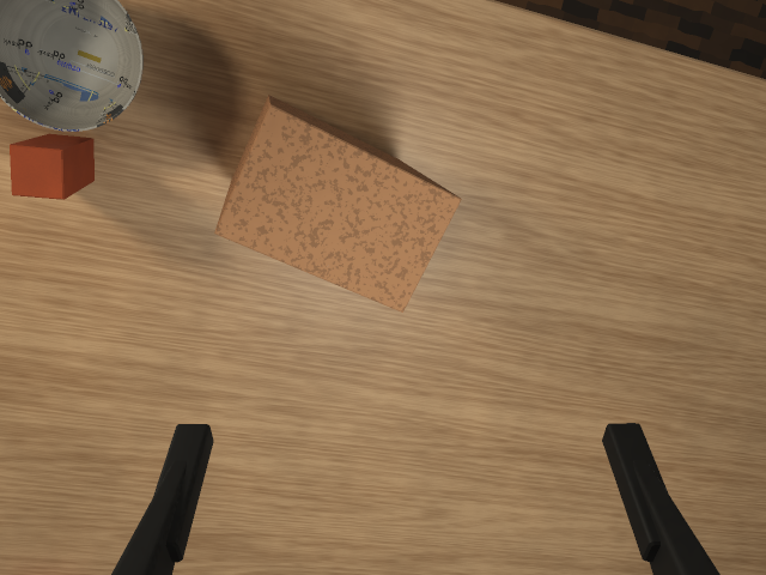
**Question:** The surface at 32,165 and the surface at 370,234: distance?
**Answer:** ~218 mm

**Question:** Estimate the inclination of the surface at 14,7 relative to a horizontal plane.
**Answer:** ~63 degrees

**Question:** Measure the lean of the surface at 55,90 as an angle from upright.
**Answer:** ~43 degrees

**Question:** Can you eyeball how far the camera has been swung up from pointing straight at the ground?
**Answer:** ~21 degrees

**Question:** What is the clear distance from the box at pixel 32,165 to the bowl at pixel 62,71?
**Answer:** ~8 mm

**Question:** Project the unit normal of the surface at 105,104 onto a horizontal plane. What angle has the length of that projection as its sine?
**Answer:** ~55 degrees

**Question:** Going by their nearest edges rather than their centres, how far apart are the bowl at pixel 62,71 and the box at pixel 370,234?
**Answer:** ~77 mm

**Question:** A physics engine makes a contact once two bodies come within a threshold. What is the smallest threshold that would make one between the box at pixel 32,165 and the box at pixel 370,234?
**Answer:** ~98 mm

